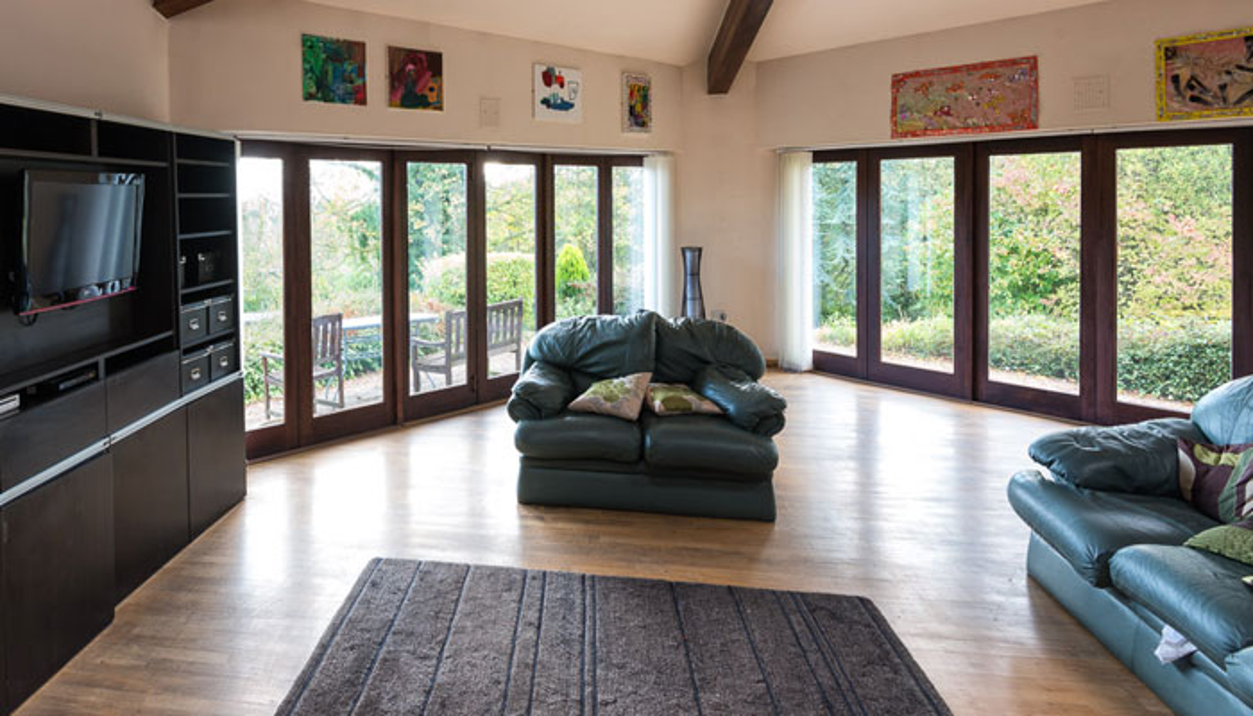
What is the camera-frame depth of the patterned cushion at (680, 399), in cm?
484.8
